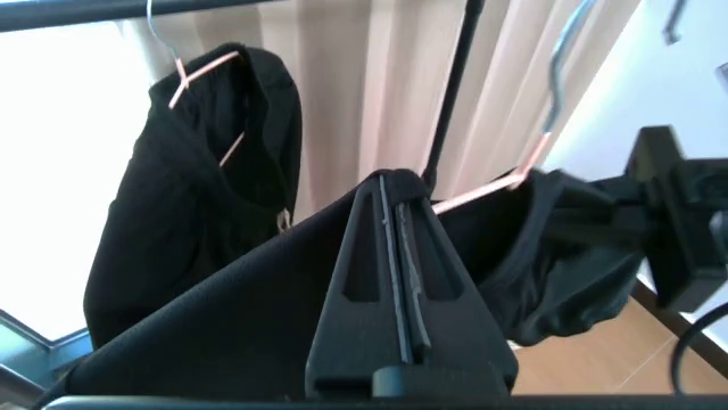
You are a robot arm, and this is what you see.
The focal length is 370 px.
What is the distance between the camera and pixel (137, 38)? roughly 582 millimetres
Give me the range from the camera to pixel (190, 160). roughly 362 millimetres
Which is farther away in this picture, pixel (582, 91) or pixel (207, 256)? pixel (582, 91)
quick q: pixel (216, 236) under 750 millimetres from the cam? yes
